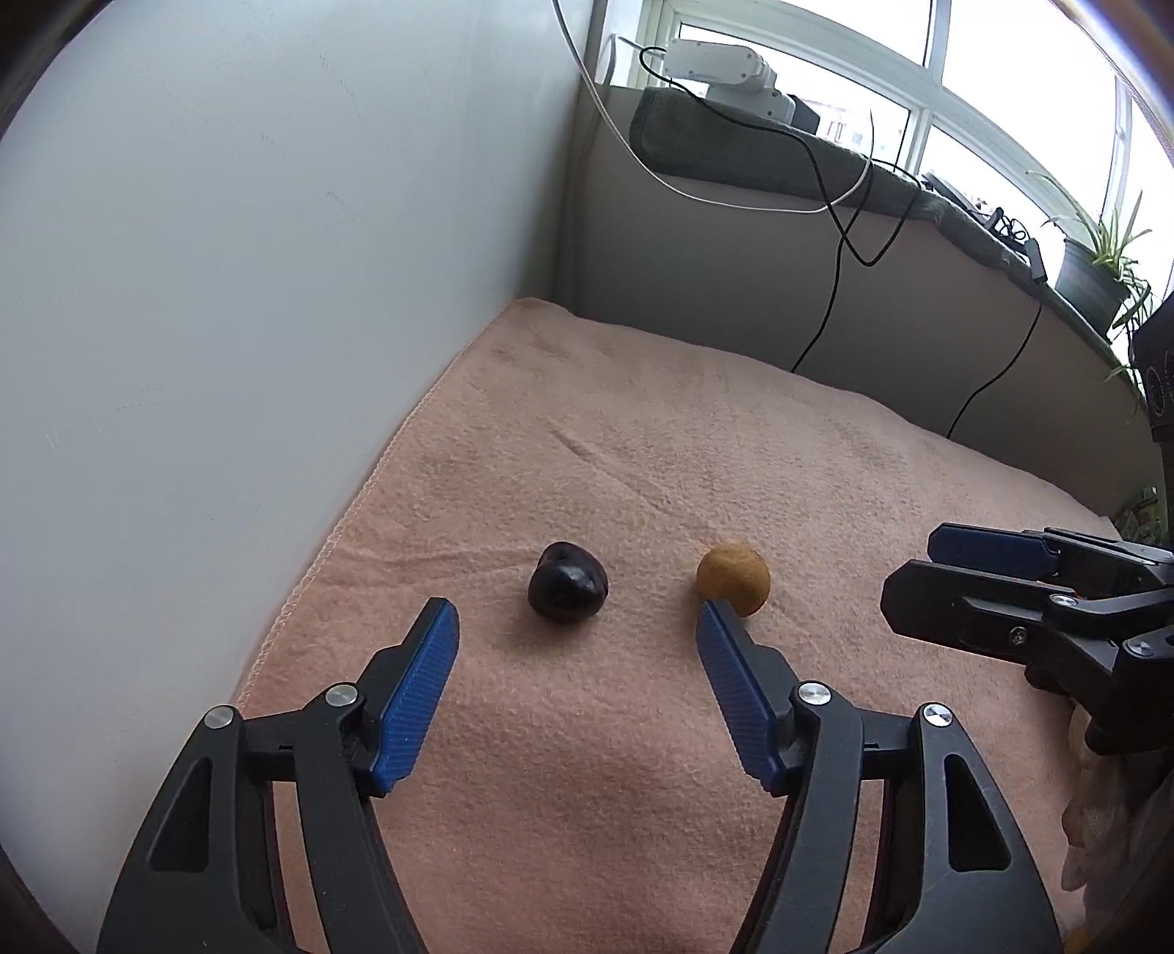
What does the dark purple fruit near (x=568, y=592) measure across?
26 millimetres wide.
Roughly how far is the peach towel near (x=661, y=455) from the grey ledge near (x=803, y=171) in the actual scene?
Straight line: 326 millimetres.
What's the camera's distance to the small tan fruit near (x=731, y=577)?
Somewhere near 148 millimetres.
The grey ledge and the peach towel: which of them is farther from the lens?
The grey ledge.
